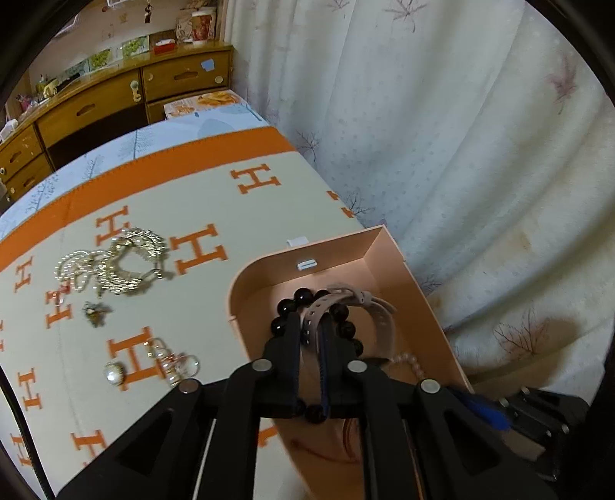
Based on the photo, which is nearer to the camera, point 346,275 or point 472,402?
point 472,402

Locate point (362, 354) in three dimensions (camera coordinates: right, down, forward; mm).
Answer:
(44, 72, 170)

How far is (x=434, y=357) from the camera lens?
0.499ft

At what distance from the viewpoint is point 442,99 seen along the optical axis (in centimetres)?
19.8

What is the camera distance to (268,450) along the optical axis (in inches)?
4.92

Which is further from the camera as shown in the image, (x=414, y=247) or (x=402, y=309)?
(x=414, y=247)

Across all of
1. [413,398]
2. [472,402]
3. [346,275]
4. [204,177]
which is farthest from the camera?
[204,177]

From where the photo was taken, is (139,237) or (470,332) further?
(470,332)

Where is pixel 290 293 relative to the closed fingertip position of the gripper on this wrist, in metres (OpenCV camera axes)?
(-0.013, -0.009, 0.057)

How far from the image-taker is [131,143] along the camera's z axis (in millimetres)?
271

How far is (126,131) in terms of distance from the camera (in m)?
0.621

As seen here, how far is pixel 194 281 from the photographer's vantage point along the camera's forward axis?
0.182 meters

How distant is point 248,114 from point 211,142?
11.3cm

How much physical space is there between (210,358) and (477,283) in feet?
0.761

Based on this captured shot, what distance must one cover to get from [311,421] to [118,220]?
0.266 m

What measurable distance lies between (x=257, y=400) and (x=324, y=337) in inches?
1.67

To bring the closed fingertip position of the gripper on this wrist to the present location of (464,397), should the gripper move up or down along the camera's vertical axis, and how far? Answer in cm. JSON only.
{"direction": "down", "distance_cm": 5.0}

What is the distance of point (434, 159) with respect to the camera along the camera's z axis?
0.261m

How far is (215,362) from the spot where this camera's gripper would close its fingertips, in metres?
0.079

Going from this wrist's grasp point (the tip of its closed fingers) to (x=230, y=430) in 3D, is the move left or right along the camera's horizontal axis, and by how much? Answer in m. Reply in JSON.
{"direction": "left", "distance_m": 0.020}

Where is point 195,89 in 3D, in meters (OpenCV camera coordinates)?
(-0.418, -0.646, 0.644)

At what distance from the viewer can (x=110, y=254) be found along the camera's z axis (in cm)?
17.5

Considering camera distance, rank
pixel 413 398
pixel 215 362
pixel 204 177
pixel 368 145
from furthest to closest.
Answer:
pixel 368 145
pixel 204 177
pixel 215 362
pixel 413 398

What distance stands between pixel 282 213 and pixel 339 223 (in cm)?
5.9

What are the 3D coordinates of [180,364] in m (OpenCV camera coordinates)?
(-0.093, 0.076, 0.145)

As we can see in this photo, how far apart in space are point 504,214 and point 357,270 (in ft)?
0.562

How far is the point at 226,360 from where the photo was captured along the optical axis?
0.155 metres
